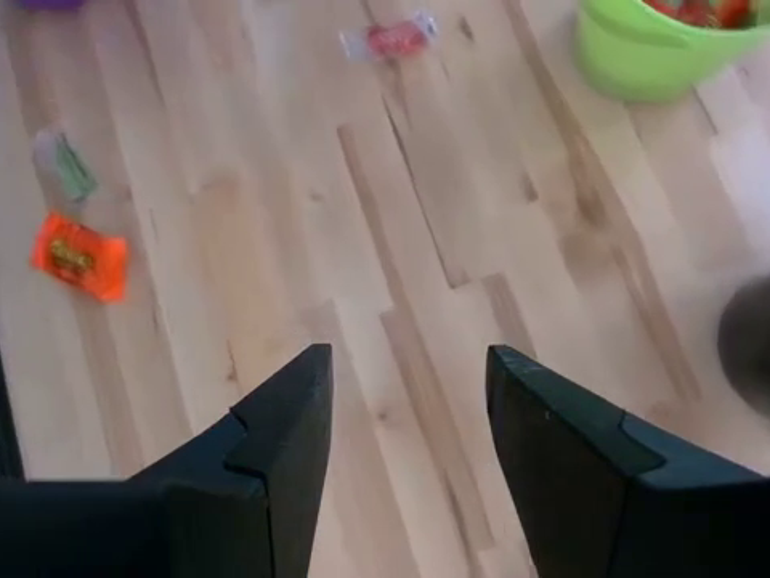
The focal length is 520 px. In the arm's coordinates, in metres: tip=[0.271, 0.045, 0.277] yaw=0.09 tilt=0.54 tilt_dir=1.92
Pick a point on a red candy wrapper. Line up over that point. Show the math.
Red candy wrapper: pixel (395, 40)
Going straight down, the gripper lands at: (447, 374)
Offset right in the image ~ -0.036 m
Offset up in the image ~ 0.270 m
Image right, in the arm's axes = (cos(yaw), sin(yaw)) = (cos(0.09), sin(0.09)) = (0.996, 0.090)
Image up, in the arm's axes = (-sin(yaw), cos(yaw)) = (-0.090, 0.996)
Move = offset right * image right + offset up * image up = -0.036 * (0.996, 0.090) + 0.270 * (-0.090, 0.996) = (-0.060, 0.266) m
Goal = tip + move = (0.271, 0.045) + (-0.060, 0.266) = (0.211, 0.311) m
Length of the move = sqrt((-0.060)**2 + 0.266**2) = 0.273 m
Lined up already (within 0.02 m)? 0.273 >= 0.02, so no
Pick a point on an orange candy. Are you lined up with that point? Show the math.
Orange candy: pixel (81, 256)
Going straight down, the gripper lands at: (447, 374)
Offset right in the image ~ -0.281 m
Offset up in the image ~ 0.092 m
Image right, in the arm's axes = (cos(yaw), sin(yaw)) = (cos(0.09), sin(0.09)) = (0.996, 0.090)
Image up, in the arm's axes = (-sin(yaw), cos(yaw)) = (-0.090, 0.996)
Move = offset right * image right + offset up * image up = -0.281 * (0.996, 0.090) + 0.092 * (-0.090, 0.996) = (-0.288, 0.066) m
Goal = tip + move = (0.271, 0.045) + (-0.288, 0.066) = (-0.017, 0.111) m
Length of the move = sqrt((-0.288)**2 + 0.066**2) = 0.295 m
Lined up (within 0.02 m)? 0.295 >= 0.02, so no
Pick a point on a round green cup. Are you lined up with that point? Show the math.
Round green cup: pixel (648, 55)
Going straight down, the gripper lands at: (447, 374)
Offset right in the image ~ 0.132 m
Offset up in the image ~ 0.198 m
Image right, in the arm's axes = (cos(yaw), sin(yaw)) = (cos(0.09), sin(0.09)) = (0.996, 0.090)
Image up, in the arm's axes = (-sin(yaw), cos(yaw)) = (-0.090, 0.996)
Move = offset right * image right + offset up * image up = 0.132 * (0.996, 0.090) + 0.198 * (-0.090, 0.996) = (0.114, 0.209) m
Goal = tip + move = (0.271, 0.045) + (0.114, 0.209) = (0.385, 0.254) m
Length of the move = sqrt(0.114**2 + 0.209**2) = 0.238 m
Lined up (within 0.02 m)? 0.238 >= 0.02, so no
